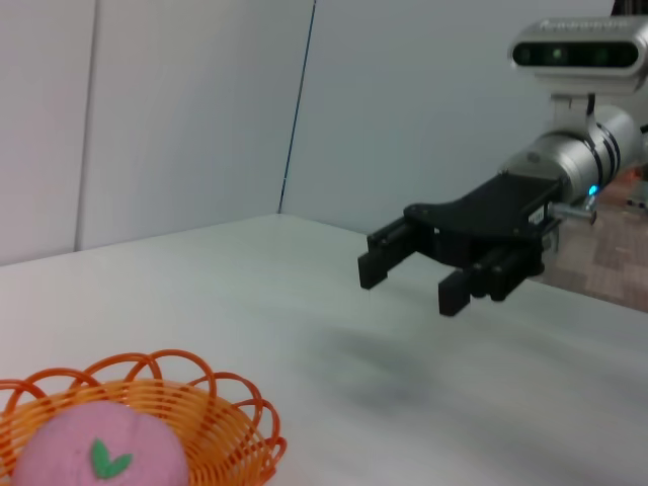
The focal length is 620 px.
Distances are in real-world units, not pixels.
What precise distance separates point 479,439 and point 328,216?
1.731 feet

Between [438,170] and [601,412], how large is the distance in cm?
42.5

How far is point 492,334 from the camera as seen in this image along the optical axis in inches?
21.90

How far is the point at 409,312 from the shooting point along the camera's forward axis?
0.58 m

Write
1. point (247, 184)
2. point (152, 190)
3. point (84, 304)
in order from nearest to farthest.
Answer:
point (84, 304) → point (152, 190) → point (247, 184)

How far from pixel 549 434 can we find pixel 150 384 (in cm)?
25.1

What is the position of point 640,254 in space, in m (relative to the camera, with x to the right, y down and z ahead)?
(1.217, 0.035, 2.349)

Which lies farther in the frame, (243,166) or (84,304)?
(243,166)

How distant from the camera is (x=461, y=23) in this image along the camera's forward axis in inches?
29.96

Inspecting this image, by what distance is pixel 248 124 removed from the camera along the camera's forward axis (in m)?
0.76

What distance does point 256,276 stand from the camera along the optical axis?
600 millimetres

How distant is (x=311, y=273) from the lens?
0.64 metres

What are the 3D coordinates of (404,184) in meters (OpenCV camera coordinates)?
(0.117, -0.081, 0.824)

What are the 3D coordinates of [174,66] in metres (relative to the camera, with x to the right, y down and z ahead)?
(-0.143, -0.180, 0.623)

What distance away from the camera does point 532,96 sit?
0.75 meters

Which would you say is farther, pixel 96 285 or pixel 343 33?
pixel 343 33

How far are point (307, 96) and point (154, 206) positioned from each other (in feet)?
0.98

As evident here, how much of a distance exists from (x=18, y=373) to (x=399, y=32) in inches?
24.25

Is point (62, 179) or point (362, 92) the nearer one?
point (62, 179)

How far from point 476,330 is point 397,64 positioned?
39.2 centimetres

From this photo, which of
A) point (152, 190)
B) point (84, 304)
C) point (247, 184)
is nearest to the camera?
point (84, 304)

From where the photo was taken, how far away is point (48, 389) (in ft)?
1.15

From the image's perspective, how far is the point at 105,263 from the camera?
22.24 inches
